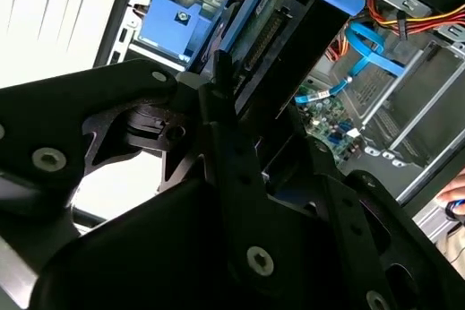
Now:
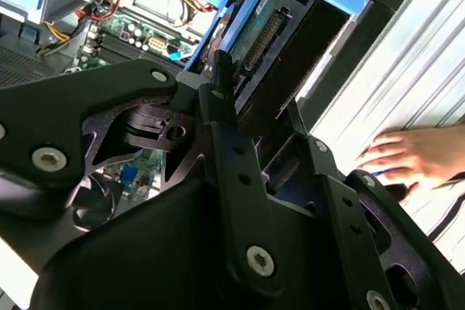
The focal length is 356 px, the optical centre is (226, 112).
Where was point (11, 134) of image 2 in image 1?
on the gripper
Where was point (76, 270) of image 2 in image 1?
on the gripper
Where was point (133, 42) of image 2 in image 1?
hidden
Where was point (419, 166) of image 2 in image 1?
out of view
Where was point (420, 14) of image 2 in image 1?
out of view
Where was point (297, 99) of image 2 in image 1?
[445, 150]
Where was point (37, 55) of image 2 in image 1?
hidden
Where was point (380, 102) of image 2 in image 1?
out of view
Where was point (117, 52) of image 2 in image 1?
hidden
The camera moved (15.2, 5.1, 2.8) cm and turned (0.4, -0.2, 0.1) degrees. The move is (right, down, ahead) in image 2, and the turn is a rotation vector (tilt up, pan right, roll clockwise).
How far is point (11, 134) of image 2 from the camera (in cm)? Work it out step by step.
Same point in image 1: it moves with the camera, so can't triangulate
Depth by eye ≈ 6.7 cm
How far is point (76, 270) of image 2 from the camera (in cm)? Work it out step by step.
Same point in image 1: it moves with the camera, so can't triangulate
Depth by eye ≈ 5.6 cm
